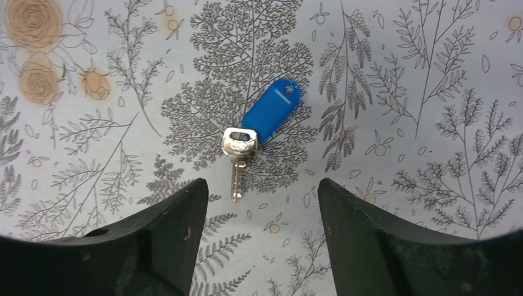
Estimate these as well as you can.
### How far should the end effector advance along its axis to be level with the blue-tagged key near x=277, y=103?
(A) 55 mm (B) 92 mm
(A) 55 mm

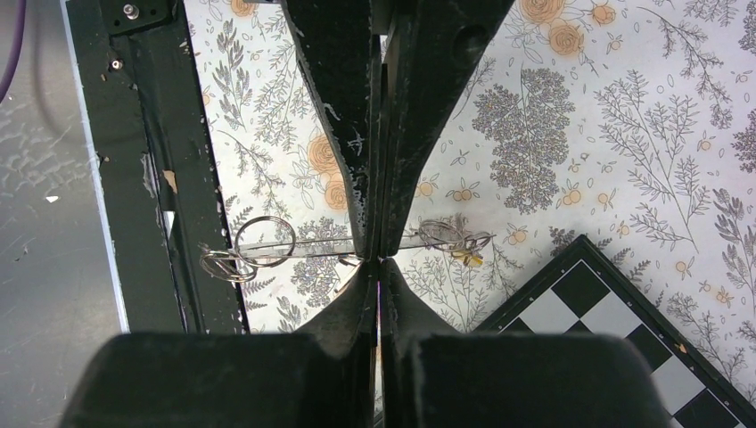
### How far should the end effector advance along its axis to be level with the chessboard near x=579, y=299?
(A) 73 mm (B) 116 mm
(A) 73 mm

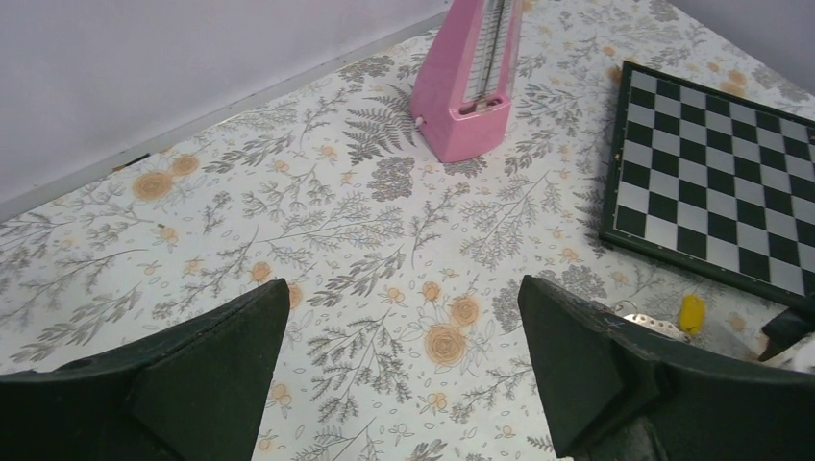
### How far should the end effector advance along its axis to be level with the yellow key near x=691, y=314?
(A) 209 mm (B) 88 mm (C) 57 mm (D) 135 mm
(D) 135 mm

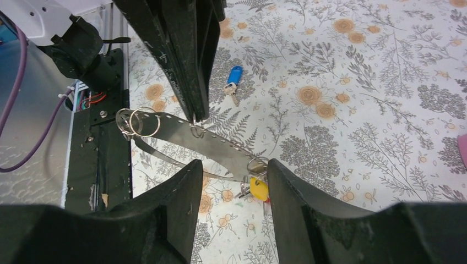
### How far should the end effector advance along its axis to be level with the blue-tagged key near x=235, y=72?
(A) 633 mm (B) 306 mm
(B) 306 mm

